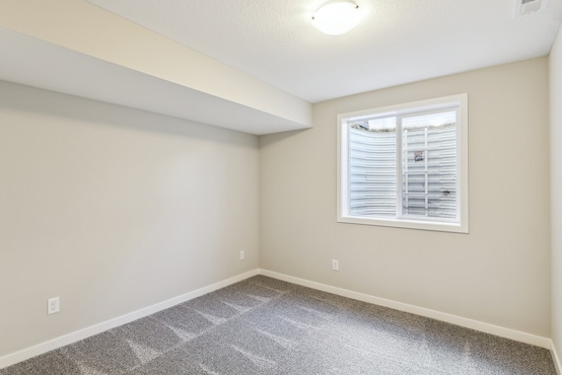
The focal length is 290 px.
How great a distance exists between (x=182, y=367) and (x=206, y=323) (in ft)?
2.11

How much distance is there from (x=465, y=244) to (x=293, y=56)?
228 centimetres

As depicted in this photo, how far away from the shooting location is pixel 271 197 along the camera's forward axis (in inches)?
162

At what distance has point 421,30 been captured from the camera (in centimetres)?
202

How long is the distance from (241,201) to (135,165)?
1.53 m

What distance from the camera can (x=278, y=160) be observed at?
402 centimetres

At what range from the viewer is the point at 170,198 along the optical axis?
3109 millimetres

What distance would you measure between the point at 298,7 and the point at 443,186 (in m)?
2.26

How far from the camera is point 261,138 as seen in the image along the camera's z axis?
4.21 meters

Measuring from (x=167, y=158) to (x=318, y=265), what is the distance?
2194mm

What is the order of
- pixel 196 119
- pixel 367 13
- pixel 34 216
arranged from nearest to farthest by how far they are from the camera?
pixel 367 13
pixel 34 216
pixel 196 119

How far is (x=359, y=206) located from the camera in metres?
3.61

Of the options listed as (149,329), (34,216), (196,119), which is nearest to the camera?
(34,216)

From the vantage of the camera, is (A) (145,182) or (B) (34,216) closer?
(B) (34,216)

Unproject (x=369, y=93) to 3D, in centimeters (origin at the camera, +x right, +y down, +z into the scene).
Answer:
(98, -104, 327)

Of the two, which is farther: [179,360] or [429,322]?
[429,322]

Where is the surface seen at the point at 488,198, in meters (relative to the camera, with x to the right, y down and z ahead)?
(1.81, 0.09, 2.62)

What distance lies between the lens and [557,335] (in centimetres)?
215

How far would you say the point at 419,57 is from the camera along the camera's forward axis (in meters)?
2.42

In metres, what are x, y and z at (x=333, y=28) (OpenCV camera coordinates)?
(0.31, -0.97, 1.79)

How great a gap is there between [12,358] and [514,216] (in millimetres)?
4042

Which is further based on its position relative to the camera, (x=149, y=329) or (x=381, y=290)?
(x=381, y=290)

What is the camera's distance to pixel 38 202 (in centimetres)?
217
